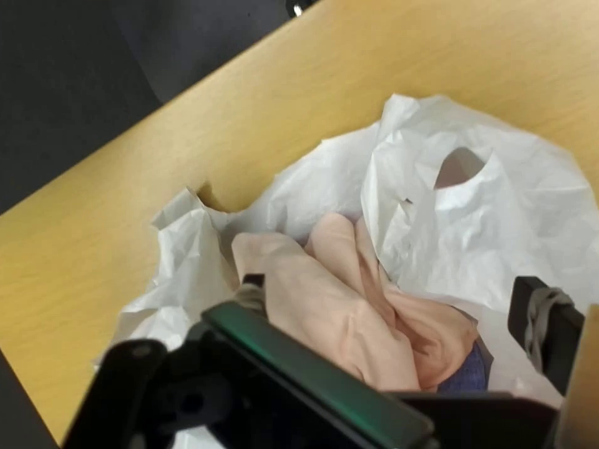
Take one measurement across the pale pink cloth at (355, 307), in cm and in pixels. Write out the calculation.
Actual size ≈ 17.2 cm
Endpoints: (275, 233), (438, 384)
Size in pixels = √((438 − 275)² + (384 − 233)²) = 222 px
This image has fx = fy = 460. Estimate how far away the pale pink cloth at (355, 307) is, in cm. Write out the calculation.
Depth = focal length × actual size / size in pixels = 460 × 17.2 / 222 = 35.6 cm
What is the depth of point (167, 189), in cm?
42.6
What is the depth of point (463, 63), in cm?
33.6
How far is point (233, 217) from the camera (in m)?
0.407
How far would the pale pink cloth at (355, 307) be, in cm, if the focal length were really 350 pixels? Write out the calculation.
Depth = focal length × actual size / size in pixels = 350 × 17.2 / 222 = 27.1 cm
